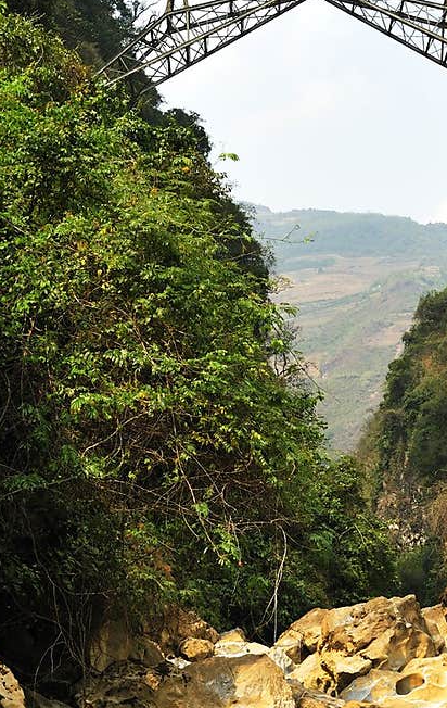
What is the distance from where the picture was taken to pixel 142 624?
1367 centimetres

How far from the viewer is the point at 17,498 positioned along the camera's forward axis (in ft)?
32.9

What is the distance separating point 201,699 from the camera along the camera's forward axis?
1241 centimetres

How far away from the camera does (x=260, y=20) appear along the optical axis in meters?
40.3

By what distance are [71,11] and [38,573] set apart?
29807 mm

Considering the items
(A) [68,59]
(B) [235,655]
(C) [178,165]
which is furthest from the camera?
(A) [68,59]

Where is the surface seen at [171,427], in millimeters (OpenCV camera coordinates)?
(-503, 718, 11942)

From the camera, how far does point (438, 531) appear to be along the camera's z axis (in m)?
27.5

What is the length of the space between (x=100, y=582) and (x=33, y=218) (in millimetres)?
3957

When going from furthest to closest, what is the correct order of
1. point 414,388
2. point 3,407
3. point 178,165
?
1. point 414,388
2. point 178,165
3. point 3,407

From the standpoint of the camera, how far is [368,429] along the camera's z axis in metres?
59.0

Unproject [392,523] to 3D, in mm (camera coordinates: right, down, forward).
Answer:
(6117, 6168, 44272)

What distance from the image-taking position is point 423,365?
167ft

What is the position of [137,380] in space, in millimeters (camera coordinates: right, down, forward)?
(-846, 265, 12016)

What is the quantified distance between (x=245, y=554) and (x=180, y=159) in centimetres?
705

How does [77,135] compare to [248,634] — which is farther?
[248,634]

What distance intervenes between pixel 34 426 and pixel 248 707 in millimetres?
6585

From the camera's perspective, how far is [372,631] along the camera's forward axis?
2283 centimetres

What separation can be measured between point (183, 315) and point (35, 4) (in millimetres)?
20459

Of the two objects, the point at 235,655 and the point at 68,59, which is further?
the point at 68,59

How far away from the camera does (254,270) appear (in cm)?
3050

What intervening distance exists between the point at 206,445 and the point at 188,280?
2.89m

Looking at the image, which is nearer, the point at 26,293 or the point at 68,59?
the point at 26,293
